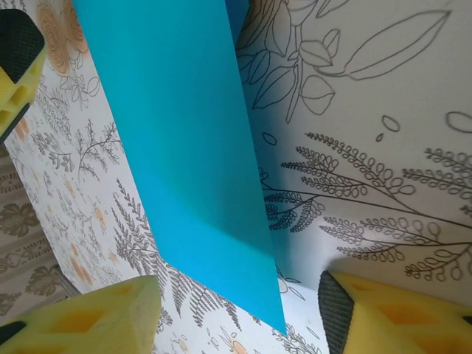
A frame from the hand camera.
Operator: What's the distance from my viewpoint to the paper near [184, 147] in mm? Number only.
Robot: 104
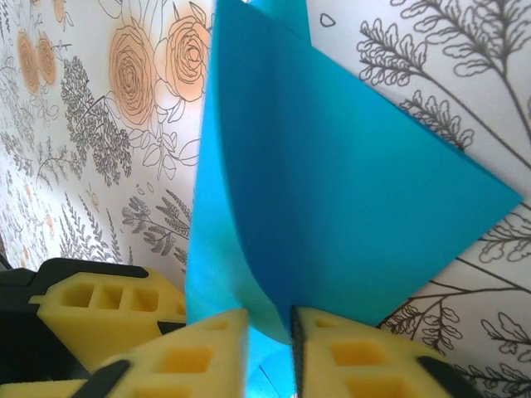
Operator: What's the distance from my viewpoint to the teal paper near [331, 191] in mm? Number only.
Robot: 75
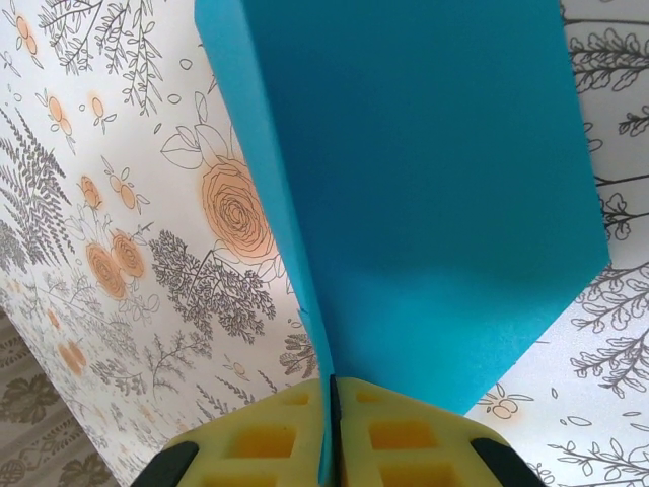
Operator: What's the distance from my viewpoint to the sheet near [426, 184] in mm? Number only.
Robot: 93
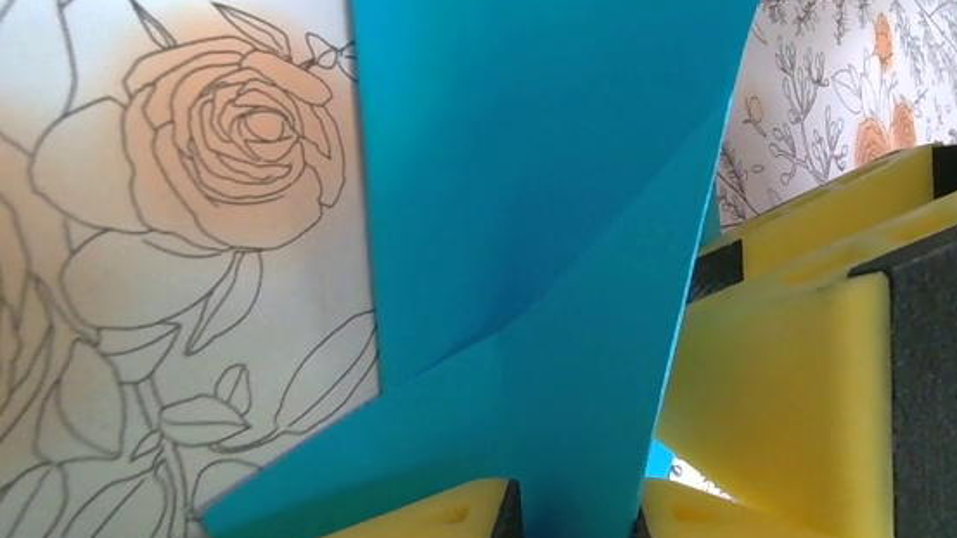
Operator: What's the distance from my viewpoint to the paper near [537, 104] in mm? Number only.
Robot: 99
